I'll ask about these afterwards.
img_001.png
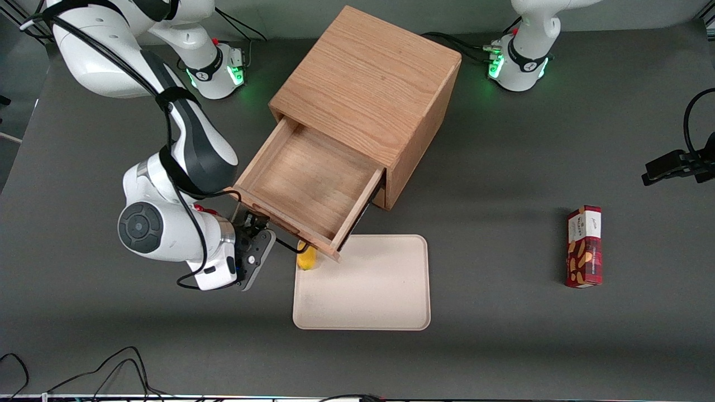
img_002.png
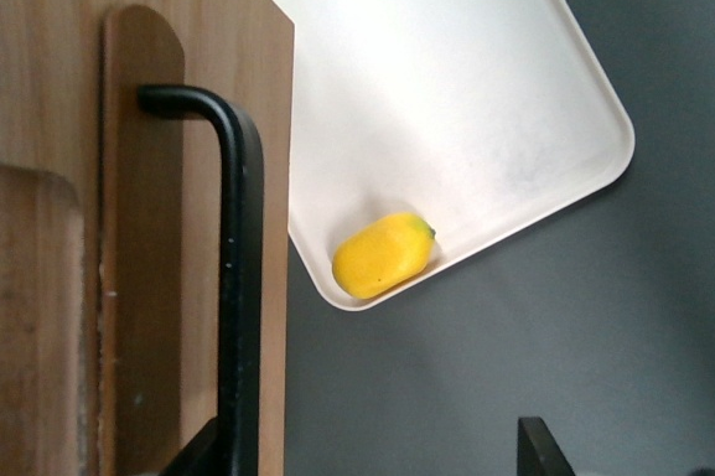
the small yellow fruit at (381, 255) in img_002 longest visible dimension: 8.0 cm
